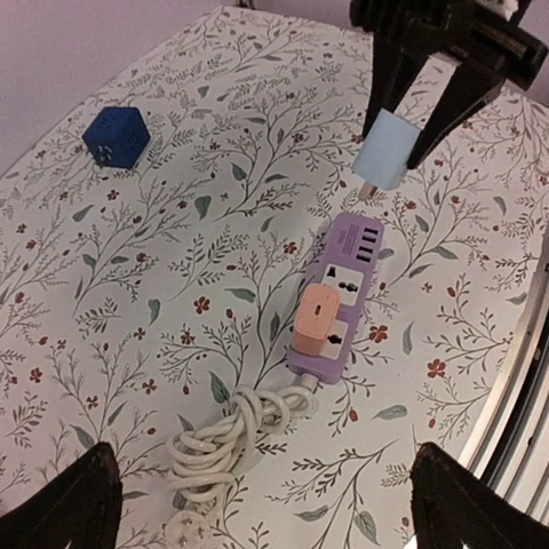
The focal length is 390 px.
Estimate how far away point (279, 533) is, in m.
0.268
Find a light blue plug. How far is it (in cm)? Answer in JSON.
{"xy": [386, 149], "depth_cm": 20.5}
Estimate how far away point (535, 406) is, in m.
0.286
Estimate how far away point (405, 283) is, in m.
0.363
